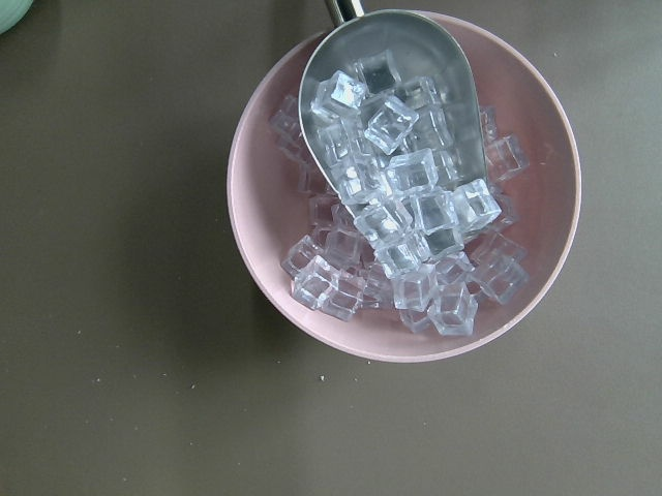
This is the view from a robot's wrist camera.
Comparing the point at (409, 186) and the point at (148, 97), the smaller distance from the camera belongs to the point at (409, 186).
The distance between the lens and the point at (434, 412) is 361 millimetres.
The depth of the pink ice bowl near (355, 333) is 294 millimetres.
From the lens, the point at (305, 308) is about 296 millimetres away.
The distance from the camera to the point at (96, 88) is 373 millimetres.
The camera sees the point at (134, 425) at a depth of 364 millimetres.
